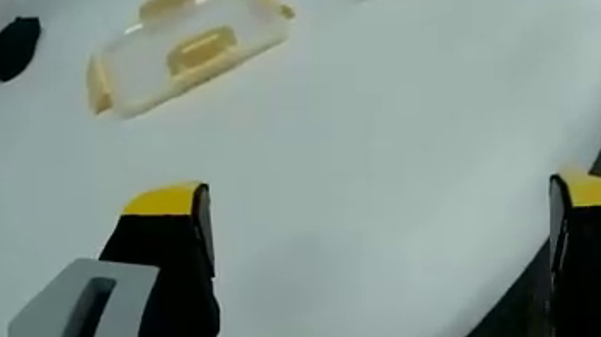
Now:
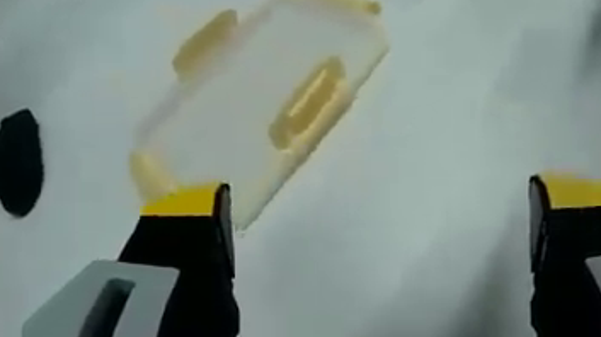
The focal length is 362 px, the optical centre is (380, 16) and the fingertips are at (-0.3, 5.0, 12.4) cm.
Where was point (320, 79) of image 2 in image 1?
[213, 37]
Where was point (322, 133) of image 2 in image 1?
[209, 76]
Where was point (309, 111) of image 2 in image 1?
[198, 55]
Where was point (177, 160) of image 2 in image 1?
[115, 70]
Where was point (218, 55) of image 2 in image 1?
[172, 15]
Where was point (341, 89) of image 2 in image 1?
[230, 52]
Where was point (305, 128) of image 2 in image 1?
[194, 66]
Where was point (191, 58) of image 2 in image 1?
[153, 12]
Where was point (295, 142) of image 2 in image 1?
[184, 73]
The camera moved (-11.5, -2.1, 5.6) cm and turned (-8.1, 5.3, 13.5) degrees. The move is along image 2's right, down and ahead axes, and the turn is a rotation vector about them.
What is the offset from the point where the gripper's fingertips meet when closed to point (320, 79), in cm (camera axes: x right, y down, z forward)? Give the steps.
Match in image 1: (213, 37)
Lens distortion: too large to triangulate
Depth by eye ≈ 18.6 cm
Right of the camera = (x − centre x) × depth / focal length = (320 − 380) × 18.6 / 362 = -3.1 cm
Down from the camera = (y − centre y) × depth / focal length = (79 − 16) × 18.6 / 362 = 3.2 cm
Offset = (right, down, depth) − fingertips = (-3.1, 3.2, 18.6) − (-0.3, 5.0, 12.4) = (-2.8, -1.8, 6.2) cm
Between the fingers? no
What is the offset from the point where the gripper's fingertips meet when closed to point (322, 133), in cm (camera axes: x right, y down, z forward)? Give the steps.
Match in image 1: (209, 76)
Lens distortion: too large to triangulate
Depth by eye ≈ 19.3 cm
Right of the camera ≈ -3.2 cm
Down from the camera ≈ 6.5 cm
Offset = (right, down, depth) − fingertips = (-3.2, 6.5, 19.3) − (-0.3, 5.0, 12.4) = (-2.9, 1.5, 6.9) cm
Between the fingers? no
